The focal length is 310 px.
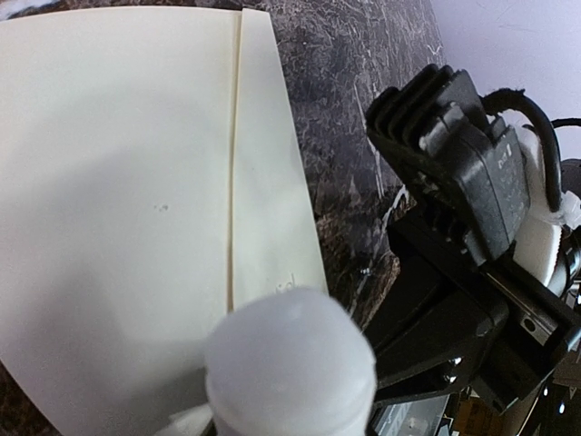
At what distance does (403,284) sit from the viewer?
117 millimetres

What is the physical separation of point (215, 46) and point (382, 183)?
0.14 m

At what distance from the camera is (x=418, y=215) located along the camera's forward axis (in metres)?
0.14

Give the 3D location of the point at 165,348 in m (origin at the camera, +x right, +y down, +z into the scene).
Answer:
(-0.030, 0.033, 0.071)

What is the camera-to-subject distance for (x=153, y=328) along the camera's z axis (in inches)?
2.70

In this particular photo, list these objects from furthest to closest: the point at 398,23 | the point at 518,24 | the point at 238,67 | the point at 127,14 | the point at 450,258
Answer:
the point at 518,24, the point at 398,23, the point at 450,258, the point at 238,67, the point at 127,14

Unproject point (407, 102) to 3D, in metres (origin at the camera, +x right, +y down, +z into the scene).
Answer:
(0.028, -0.026, 0.063)

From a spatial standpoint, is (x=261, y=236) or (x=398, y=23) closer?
(x=261, y=236)

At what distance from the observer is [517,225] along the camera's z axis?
0.07 metres

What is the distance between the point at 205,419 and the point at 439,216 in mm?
94

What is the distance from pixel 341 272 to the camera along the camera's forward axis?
0.14m

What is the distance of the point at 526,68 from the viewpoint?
17.48 inches

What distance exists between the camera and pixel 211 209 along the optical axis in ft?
0.27

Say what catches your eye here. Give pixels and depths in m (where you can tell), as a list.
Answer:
- envelope (136,182): 0.066 m
- white cap (290,363)

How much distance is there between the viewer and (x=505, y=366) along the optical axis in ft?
0.34

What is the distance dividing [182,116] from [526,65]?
696 millimetres

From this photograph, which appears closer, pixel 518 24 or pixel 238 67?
pixel 238 67
